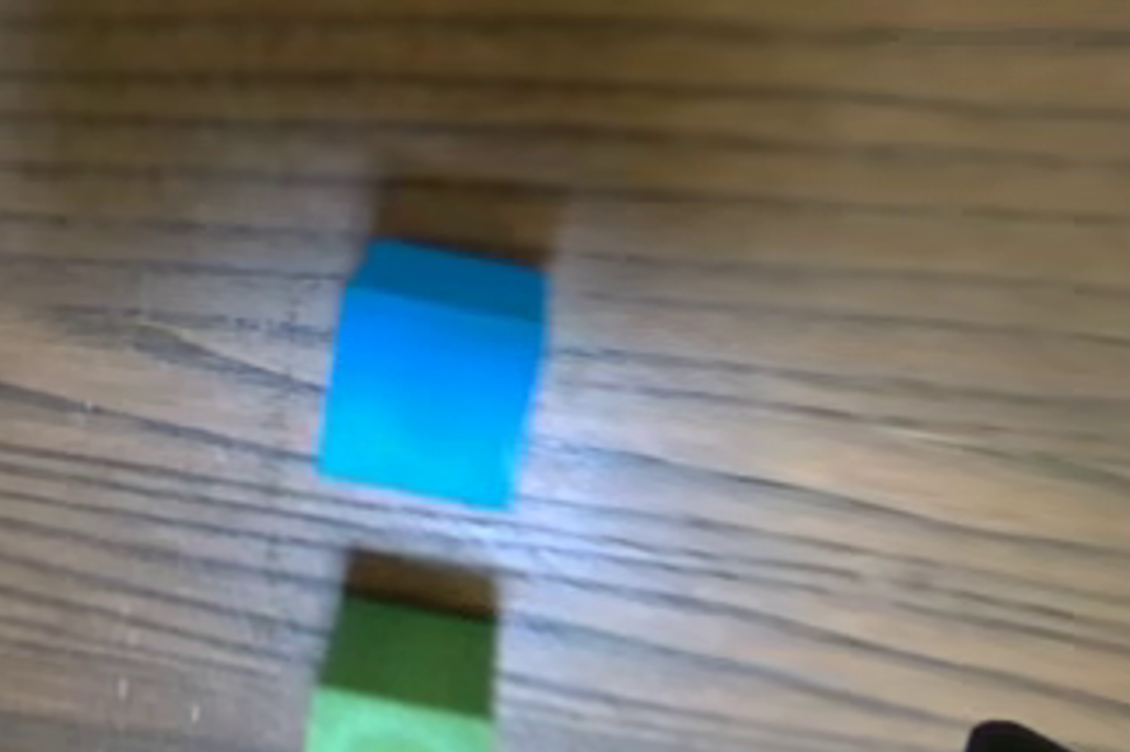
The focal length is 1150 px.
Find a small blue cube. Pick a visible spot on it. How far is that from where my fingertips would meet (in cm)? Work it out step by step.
Where the fingertips would meet: pixel (400, 749), depth: about 9.9 cm
Small blue cube: pixel (439, 348), depth: about 14.5 cm
Forward = object depth - fingertip depth = 14.5 - 9.9 = 4.6 cm
Right of the fingertips: about 0.5 cm
Down from the fingertips: about -3.7 cm
Total distance = sqrt(forward^2 + right^2 + down^2) = sqrt(4.6^2 + 0.5^2 + (-3.7)^2) = 5.9 cm
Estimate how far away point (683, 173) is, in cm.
16.0
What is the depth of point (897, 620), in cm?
17.6
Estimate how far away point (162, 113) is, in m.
0.163
